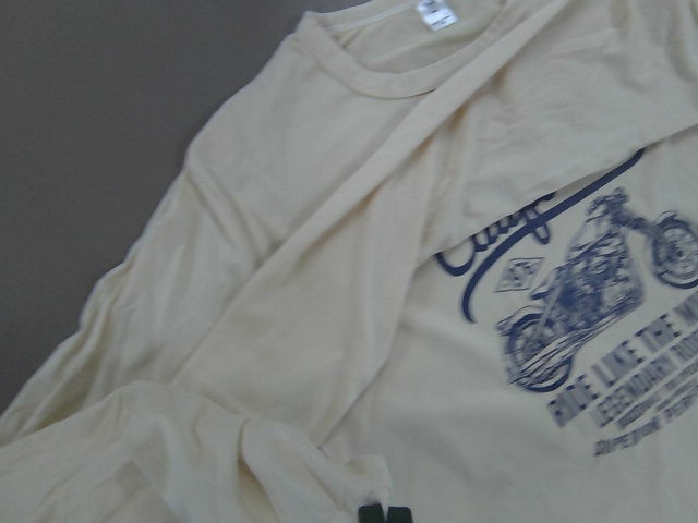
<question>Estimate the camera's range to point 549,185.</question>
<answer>about 346 mm</answer>
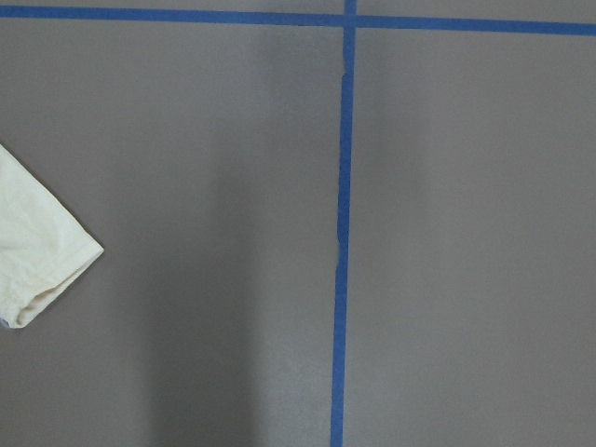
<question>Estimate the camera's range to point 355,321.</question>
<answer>about 354 mm</answer>
